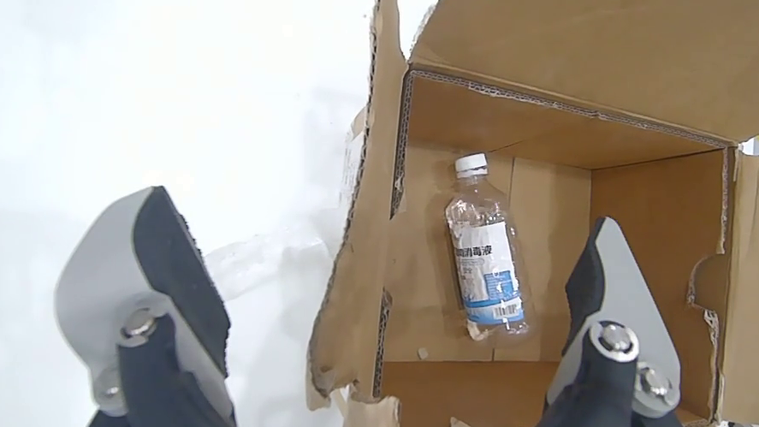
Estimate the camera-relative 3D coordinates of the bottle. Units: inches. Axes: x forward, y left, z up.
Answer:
(15.0, -3.5, -1.2)
